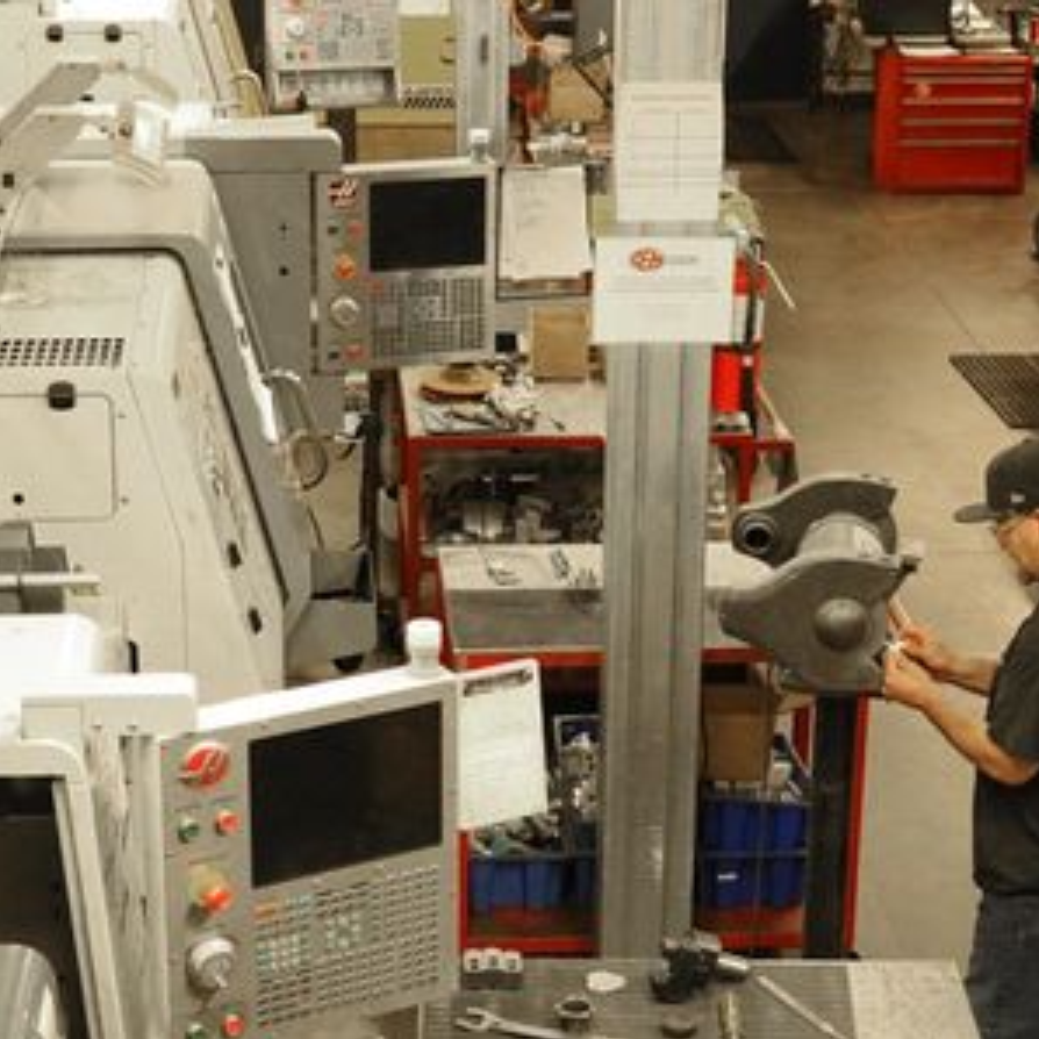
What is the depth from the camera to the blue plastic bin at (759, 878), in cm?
553.1
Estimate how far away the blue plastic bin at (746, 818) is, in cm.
548.8
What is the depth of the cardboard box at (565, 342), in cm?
746.9
